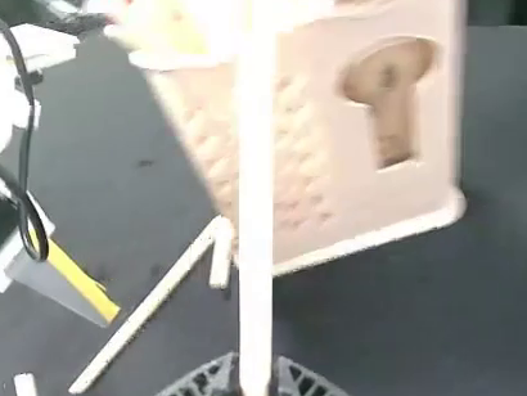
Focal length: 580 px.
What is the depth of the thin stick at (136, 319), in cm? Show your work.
Physical size ≈ 13.4 cm
Edge pixels: (73, 394), (215, 229)
Size in the image = √((215 - 73)² + (394 - 229)²) = 218 px
Depth = focal length × physical size / size in the image = 580 × 13.4 / 218 = 35.7 cm
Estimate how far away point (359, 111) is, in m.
0.262
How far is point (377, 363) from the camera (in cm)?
30.2
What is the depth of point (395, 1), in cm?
22.2
